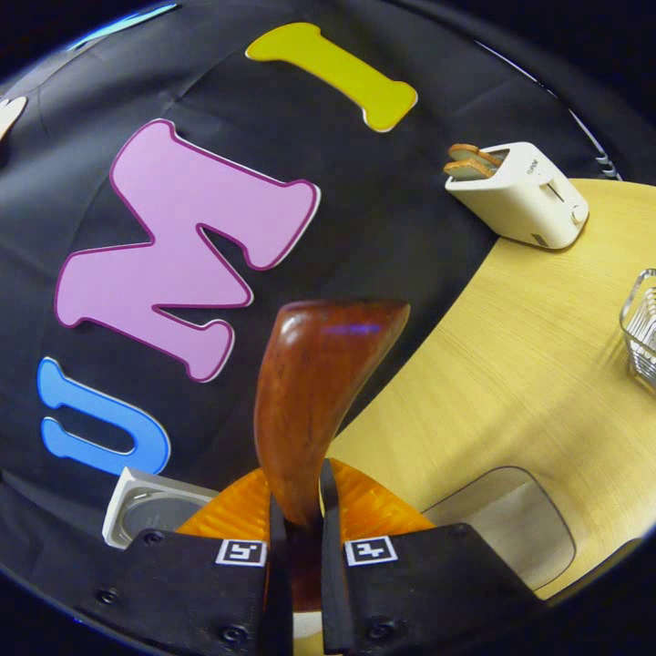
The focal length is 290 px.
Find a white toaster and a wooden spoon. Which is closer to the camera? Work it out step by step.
White toaster: pixel (520, 193), depth ~ 24.5 cm
Wooden spoon: pixel (314, 392), depth ~ 7.2 cm
Depths: 7.2 < 24.5
Answer: wooden spoon
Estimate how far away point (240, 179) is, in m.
0.327
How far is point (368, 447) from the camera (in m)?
0.532
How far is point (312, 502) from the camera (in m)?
0.091
